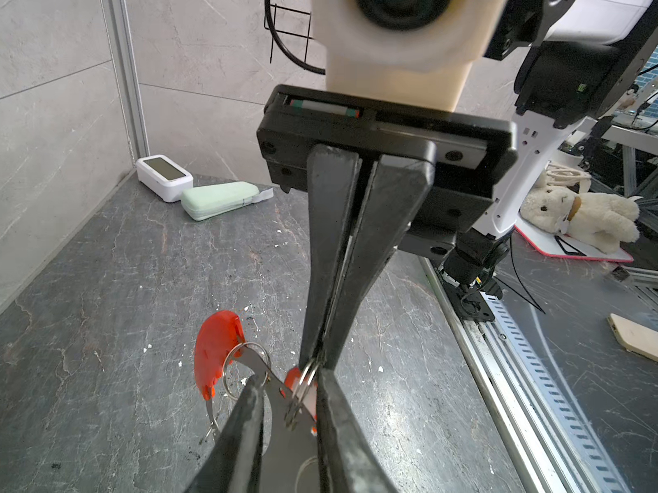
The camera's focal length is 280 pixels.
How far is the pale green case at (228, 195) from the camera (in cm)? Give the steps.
True size ≈ 17.4 cm
Endpoints: (183, 207), (257, 188)
Apparent size = √((257 − 183)² + (207 − 188)²) = 76 px
Distance = focal length × true size ÷ apparent size = 280 × 17.4 ÷ 76 = 64.1 cm
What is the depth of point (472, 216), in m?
0.122
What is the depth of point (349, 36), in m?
0.061
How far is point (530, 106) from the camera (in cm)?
35.1
